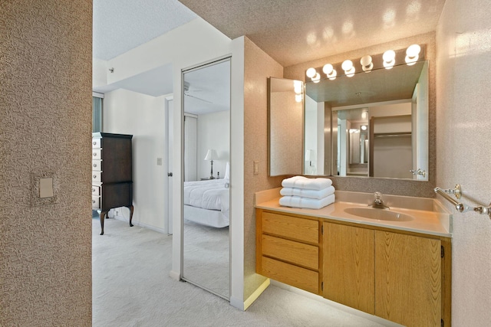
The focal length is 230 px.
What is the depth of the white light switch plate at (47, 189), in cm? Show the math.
Endpoints: (46, 177), (46, 198)
Physical size ≈ 7.7 cm
Size in pixels = 198 - 177 = 21 px
Depth = focal length × physical size / size in pixels = 230 × 7.7 / 21 = 84.3 cm
